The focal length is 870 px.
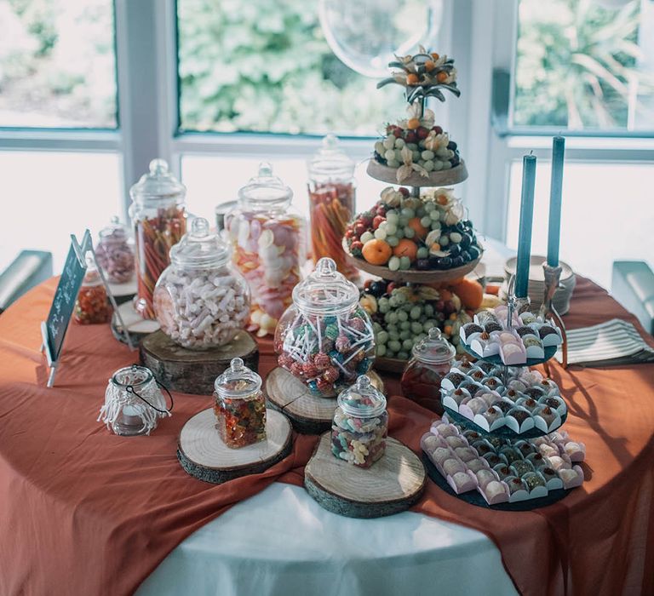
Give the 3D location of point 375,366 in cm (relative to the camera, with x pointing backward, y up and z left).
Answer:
(-206, -16, -12)

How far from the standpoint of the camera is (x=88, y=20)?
4.18 meters

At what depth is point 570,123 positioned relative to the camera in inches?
165

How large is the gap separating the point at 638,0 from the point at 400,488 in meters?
2.88

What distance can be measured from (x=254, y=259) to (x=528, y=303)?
81 cm

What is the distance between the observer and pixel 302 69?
16.4 feet

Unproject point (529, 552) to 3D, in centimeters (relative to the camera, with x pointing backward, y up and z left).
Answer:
(-148, -43, -34)

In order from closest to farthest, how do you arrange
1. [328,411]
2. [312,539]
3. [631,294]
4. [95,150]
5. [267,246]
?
[312,539], [328,411], [267,246], [631,294], [95,150]

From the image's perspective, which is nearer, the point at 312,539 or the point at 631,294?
the point at 312,539

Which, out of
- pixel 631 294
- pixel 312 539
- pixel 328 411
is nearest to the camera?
pixel 312 539

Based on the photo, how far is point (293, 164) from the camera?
173 inches

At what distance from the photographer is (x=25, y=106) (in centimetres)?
437

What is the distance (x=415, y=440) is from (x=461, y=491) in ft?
0.68

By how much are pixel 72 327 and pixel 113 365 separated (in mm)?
297

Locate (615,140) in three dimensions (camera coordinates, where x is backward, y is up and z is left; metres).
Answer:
(-4.11, 0.74, -1.36)

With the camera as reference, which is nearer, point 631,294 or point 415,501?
point 415,501

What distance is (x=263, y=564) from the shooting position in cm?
141

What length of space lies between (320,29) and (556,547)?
12.3 feet

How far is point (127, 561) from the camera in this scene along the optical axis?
145 cm

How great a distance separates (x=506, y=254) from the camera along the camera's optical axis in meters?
2.90

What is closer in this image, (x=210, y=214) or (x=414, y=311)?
(x=414, y=311)

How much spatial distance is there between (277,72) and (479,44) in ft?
5.12

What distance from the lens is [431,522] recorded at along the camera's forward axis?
4.91 ft
